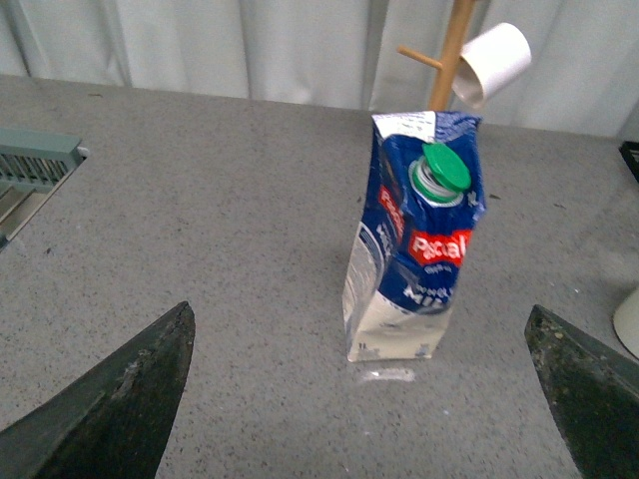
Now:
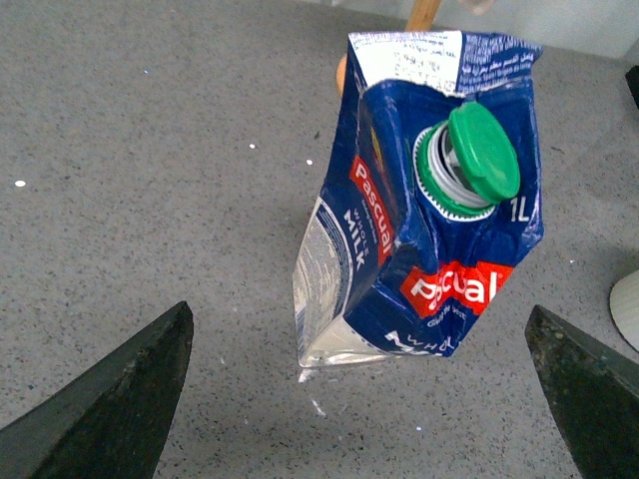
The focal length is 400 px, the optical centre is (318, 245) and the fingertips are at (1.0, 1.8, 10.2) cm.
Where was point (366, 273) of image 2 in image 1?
[391, 256]
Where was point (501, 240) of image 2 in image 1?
[464, 218]
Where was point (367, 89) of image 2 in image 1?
[383, 140]
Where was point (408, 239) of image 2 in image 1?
[406, 209]
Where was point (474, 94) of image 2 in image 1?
[445, 142]
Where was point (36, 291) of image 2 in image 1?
[158, 303]
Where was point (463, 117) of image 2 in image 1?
[432, 149]
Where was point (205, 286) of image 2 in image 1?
[276, 303]
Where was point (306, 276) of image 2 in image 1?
[352, 289]
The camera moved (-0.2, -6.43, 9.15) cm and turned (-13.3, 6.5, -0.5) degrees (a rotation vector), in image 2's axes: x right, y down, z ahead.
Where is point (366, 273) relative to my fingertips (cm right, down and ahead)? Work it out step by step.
In image 1: (391, 256)
Lens distortion: small
Without the rotation = (391, 256) rotated by (13.3, -6.5, 0.5) degrees = (346, 163)
Parallax in y = 163 − 273 = -110 px
Pixels from centre = 163 − 245 = -82 px
Depth = (focal length × move down − pixels from centre × move ahead) ÷ parallax = (400 × (-6.43) − (-82) × 9.15) ÷ (-110) = (-2572 − (-750.3)) ÷ (-110) = -1821.7 ÷ (-110) = 16.6 cm
Right of the camera = (x − centre x) × depth ÷ focal length = (366 − 318) × 16.6 ÷ 400 = 2.0 cm
Down from the camera = (y − centre y) × depth ÷ focal length = (273 − 245) × 16.6 ÷ 400 = 1.2 cm
From the fingertips = (right, down, depth) − fingertips = (2.0, 1.2, 16.6) − (1.0, 1.8, 10.2) = (1.0, -0.6, 6.4) cm
Between the fingers? no
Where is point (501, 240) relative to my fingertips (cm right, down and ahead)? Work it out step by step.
In image 1: (464, 218)
Lens distortion: small
Without the rotation = (464, 218) rotated by (13.3, -6.5, 0.5) degrees = (420, 125)
Parallax in y = 125 − 240 = -115 px
Pixels from centre = 125 − 245 = -120 px
Depth = (focal length × move down − pixels from centre × move ahead) ÷ parallax = (400 × (-6.43) − (-120) × 9.15) ÷ (-115) = (-2572 − (-1098)) ÷ (-115) = -1474 ÷ (-115) = 12.8 cm
Right of the camera = (x − centre x) × depth ÷ focal length = (501 − 318) × 12.8 ÷ 400 = 5.9 cm
Down from the camera = (y − centre y) × depth ÷ focal length = (240 − 245) × 12.8 ÷ 400 = -0.2 cm
From the fingertips = (right, down, depth) − fingertips = (5.9, -0.2, 12.8) − (1.0, 1.8, 10.2) = (4.9, -2.0, 2.6) cm
Between the fingers? no
